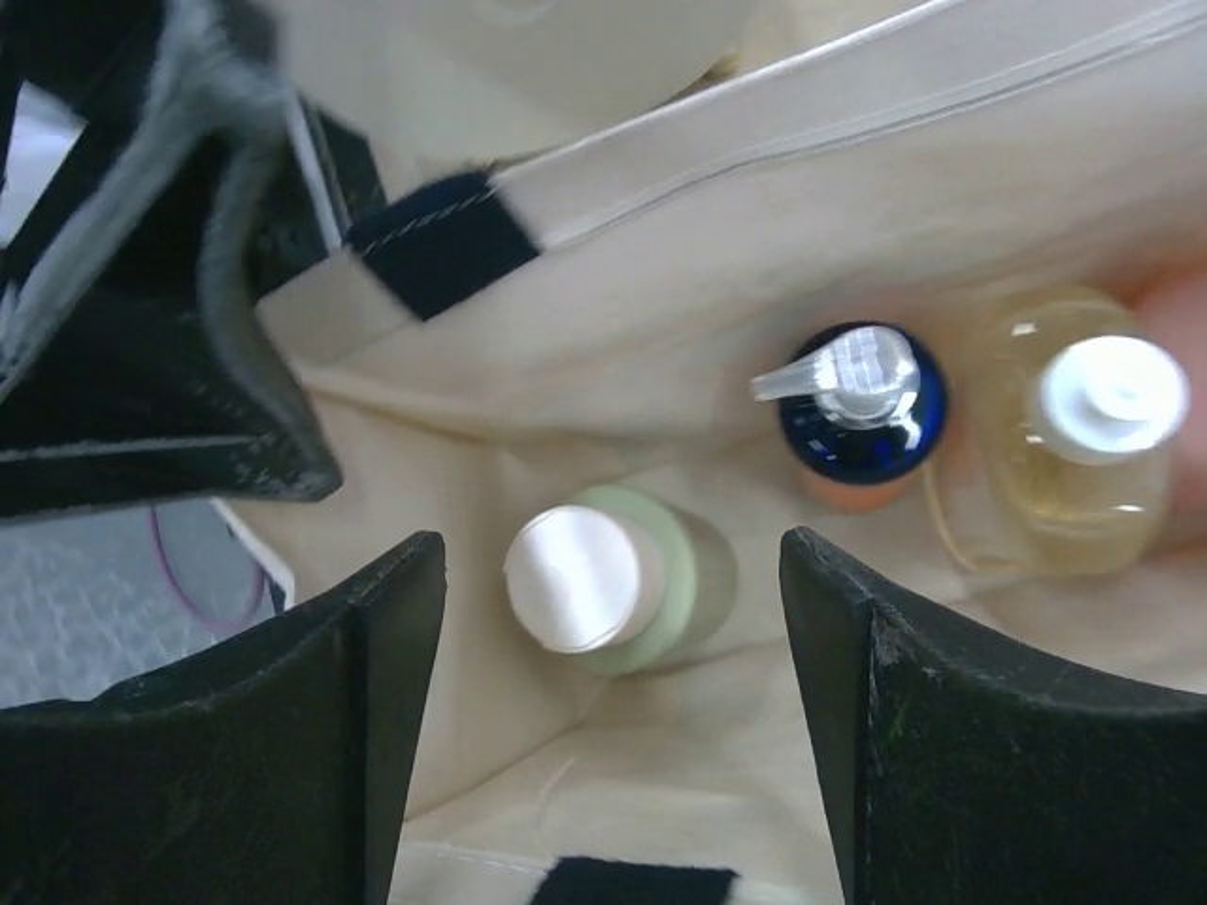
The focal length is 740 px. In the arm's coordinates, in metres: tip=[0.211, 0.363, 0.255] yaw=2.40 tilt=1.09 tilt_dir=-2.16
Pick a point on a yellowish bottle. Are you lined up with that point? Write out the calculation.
Yellowish bottle: pixel (1091, 453)
Spot straight below the gripper: (745, 574)
Error right in the picture ≈ 0.107 m
Error up in the picture ≈ 0.024 m
Picture right, in the arm's axes = (cos(yaw), sin(yaw)) = (cos(2.40), sin(2.40)) = (-0.737, 0.675)
Picture up, in the arm's axes = (-sin(yaw), cos(yaw)) = (-0.675, -0.737)
Move = error right × picture right + error up × picture up = 0.107 × (-0.737, 0.675) + 0.024 × (-0.675, -0.737) = (-0.095, 0.055) m
New position = tip + move = (0.211, 0.363) + (-0.095, 0.055) = (0.116, 0.418) m
Length of the move = √((-0.095)² + 0.055²) = 0.110 m
Lined up (within 0.02 m)? 0.110 ≥ 0.02, so no
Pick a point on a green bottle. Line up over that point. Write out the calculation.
Green bottle: pixel (604, 581)
Spot straight below the gripper: (745, 574)
Error right in the picture ≈ -0.026 m
Error up in the picture ≈ -0.005 m
Picture right, in the arm's axes = (cos(yaw), sin(yaw)) = (cos(2.40), sin(2.40)) = (-0.737, 0.675)
Picture up, in the arm's axes = (-sin(yaw), cos(yaw)) = (-0.675, -0.737)
Move = error right × picture right + error up × picture up = -0.026 × (-0.737, 0.675) + (-0.005) × (-0.675, -0.737) = (0.023, -0.014) m
New position = tip + move = (0.211, 0.363) + (0.023, -0.014) = (0.234, 0.349) m
Length of the move = √(0.023² + (-0.014)²) = 0.027 m
Already lined up (within 0.02 m)? 0.027 ≥ 0.02, so no
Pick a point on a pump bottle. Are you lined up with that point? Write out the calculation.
Pump bottle: pixel (862, 400)
Spot straight below the gripper: (745, 574)
Error right in the picture ≈ 0.054 m
Error up in the picture ≈ 0.042 m
Picture right, in the arm's axes = (cos(yaw), sin(yaw)) = (cos(2.40), sin(2.40)) = (-0.737, 0.675)
Picture up, in the arm's axes = (-sin(yaw), cos(yaw)) = (-0.675, -0.737)
Move = error right × picture right + error up × picture up = 0.054 × (-0.737, 0.675) + 0.042 × (-0.675, -0.737) = (-0.068, 0.005) m
New position = tip + move = (0.211, 0.363) + (-0.068, 0.005) = (0.143, 0.368) m
Length of the move = √((-0.068)² + 0.005²) = 0.068 m
Lined up (within 0.02 m)? 0.068 ≥ 0.02, so no
